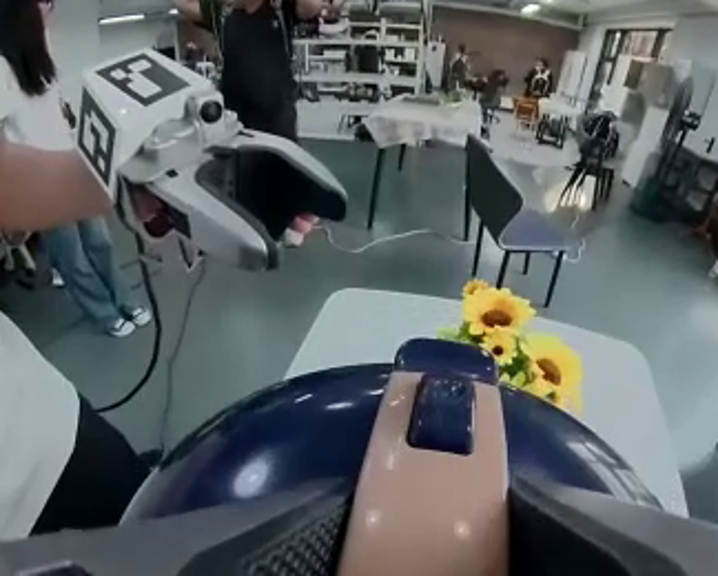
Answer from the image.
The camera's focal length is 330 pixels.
(1) Can you tell me whether the spot at pixel (442, 242) or the spot at pixel (138, 220) is closer to the camera?
(a) the spot at pixel (138, 220)
(b) the spot at pixel (442, 242)
Solution: a
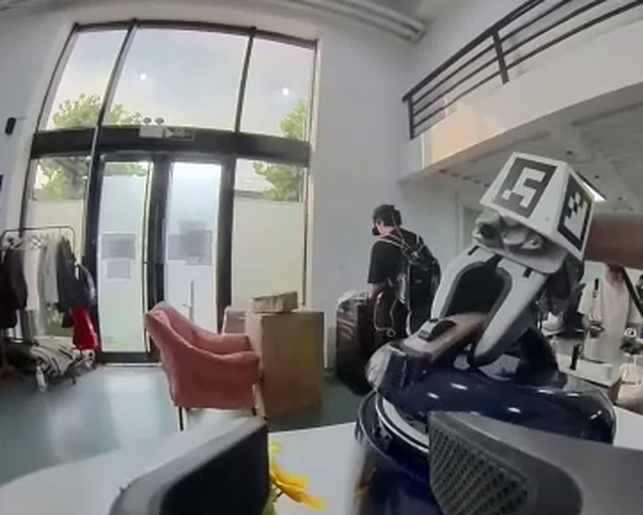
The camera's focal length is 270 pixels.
(2) Can you tell me whether the spot at pixel (228, 326) or the spot at pixel (255, 312) is closer to the camera?
(a) the spot at pixel (228, 326)
(b) the spot at pixel (255, 312)
Solution: b
